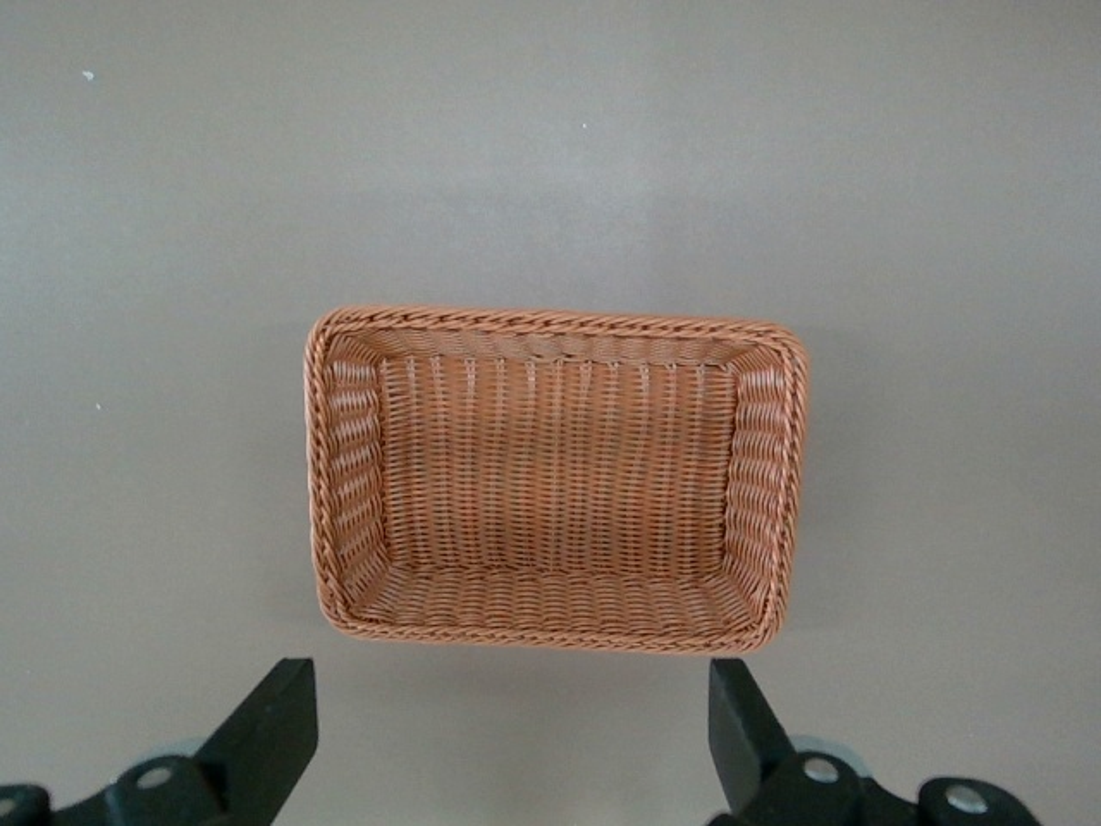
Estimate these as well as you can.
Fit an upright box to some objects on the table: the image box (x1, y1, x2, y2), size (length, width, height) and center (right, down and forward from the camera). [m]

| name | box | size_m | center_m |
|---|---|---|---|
| brown wicker basket | [304, 306, 807, 652] | [0.339, 0.243, 0.064] | [0.002, 0.048, 0.498] |

